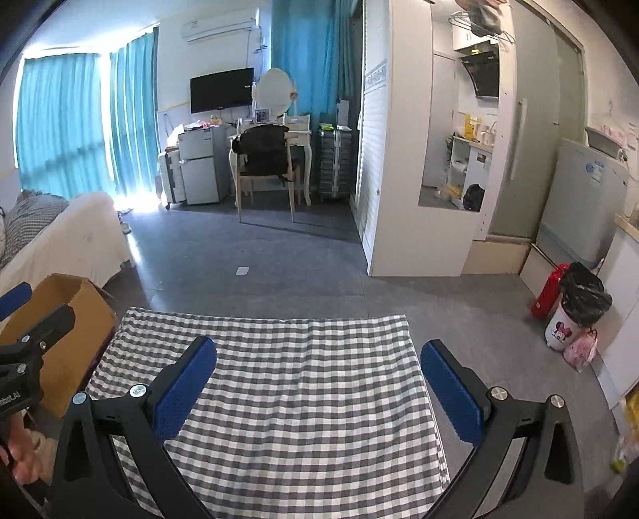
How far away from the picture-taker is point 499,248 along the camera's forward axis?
4.162ft

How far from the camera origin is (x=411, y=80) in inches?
30.35

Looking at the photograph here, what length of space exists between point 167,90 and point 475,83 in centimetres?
366.7

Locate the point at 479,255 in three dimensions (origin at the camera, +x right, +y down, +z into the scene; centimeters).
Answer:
(100.3, -7.5, 130.4)

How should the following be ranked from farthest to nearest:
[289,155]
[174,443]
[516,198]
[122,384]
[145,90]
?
1. [145,90]
2. [289,155]
3. [516,198]
4. [122,384]
5. [174,443]

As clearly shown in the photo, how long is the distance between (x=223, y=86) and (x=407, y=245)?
7.725 ft

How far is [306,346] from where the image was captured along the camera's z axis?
369mm

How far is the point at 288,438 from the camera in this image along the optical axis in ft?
0.806

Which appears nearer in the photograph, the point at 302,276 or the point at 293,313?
the point at 293,313

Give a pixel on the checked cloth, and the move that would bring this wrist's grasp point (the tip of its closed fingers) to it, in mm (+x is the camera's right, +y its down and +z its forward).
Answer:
(288,399), offset (-42, 141, 167)

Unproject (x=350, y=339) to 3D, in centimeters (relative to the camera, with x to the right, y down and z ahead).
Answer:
(5.1, 11.4, 37.6)

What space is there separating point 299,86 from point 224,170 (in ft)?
3.845

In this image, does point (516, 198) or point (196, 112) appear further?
point (196, 112)

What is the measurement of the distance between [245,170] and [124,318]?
156.1 cm

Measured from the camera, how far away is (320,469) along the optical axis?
21.3 centimetres

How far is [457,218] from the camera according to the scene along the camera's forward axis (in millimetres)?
1147

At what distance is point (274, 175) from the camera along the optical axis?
1677mm

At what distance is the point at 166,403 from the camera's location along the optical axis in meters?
0.061
